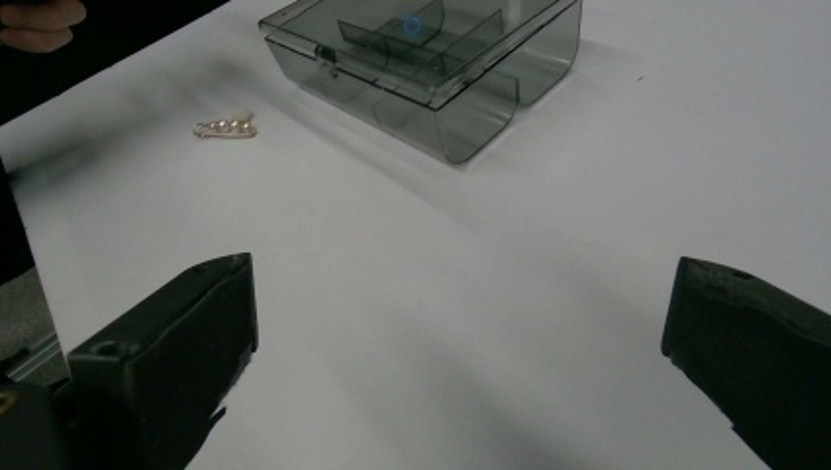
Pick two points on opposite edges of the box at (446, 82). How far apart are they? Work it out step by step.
True size ≈ 18.2 cm
Opposite edges: (298, 82), (555, 82)
Size in pixels = 555 - 298 = 257 px
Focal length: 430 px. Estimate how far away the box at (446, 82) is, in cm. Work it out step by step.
Depth = focal length × true size / size in pixels = 430 × 18.2 / 257 = 30.5 cm
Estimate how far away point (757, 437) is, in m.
0.068
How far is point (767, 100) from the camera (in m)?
0.221
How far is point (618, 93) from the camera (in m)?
0.251
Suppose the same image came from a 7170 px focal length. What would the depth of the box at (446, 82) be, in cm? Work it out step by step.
Depth = focal length × true size / size in pixels = 7170 × 18.2 / 257 = 507.8 cm
